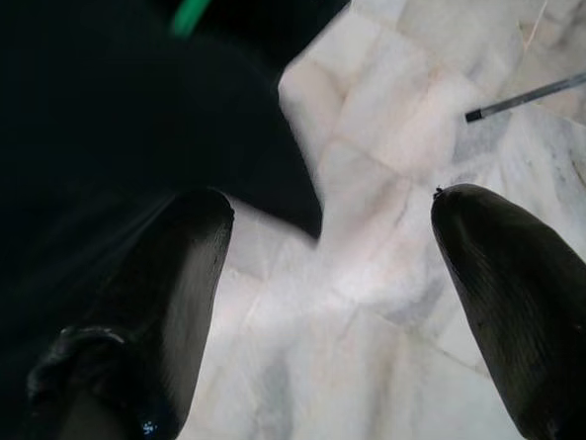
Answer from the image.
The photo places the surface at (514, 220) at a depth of 7.6 centimeters.
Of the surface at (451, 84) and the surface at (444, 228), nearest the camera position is the surface at (444, 228).
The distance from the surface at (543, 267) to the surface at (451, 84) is 89.0 centimeters.
